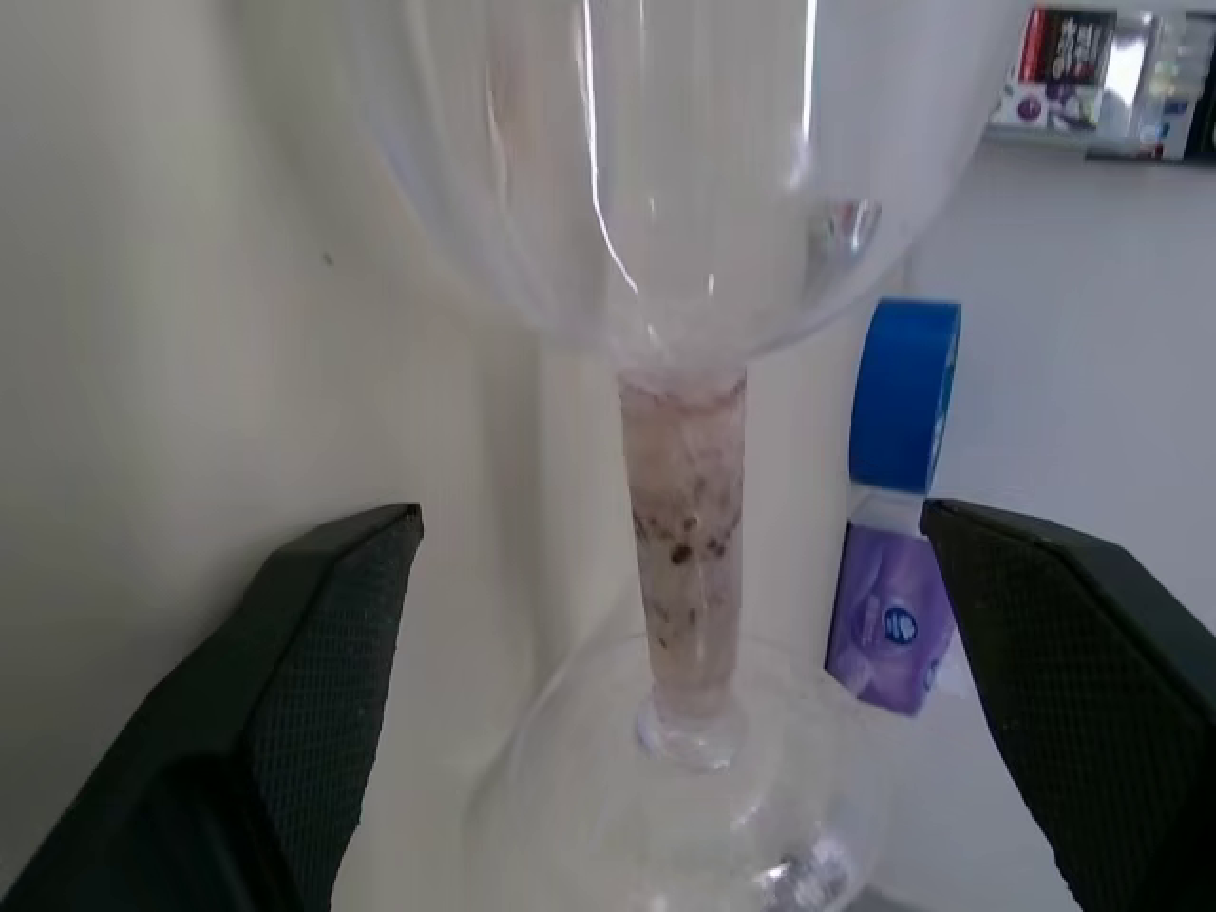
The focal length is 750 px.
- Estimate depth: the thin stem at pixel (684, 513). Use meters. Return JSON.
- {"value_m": 0.097}
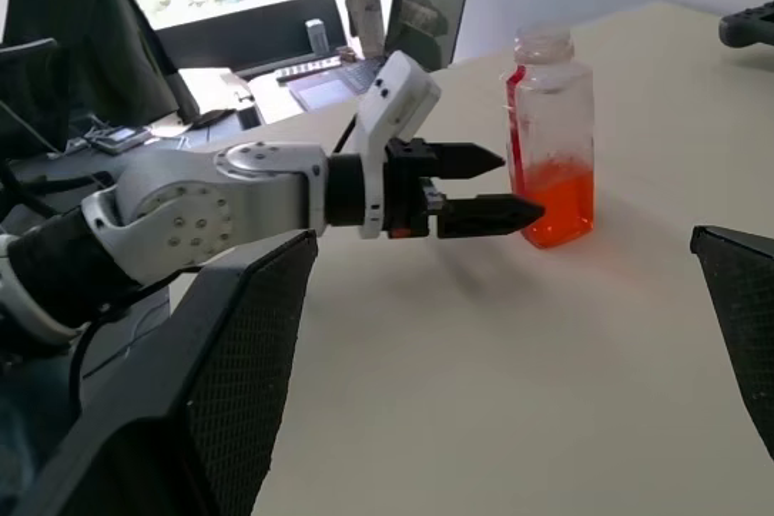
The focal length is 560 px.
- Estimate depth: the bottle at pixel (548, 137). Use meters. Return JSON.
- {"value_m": 0.376}
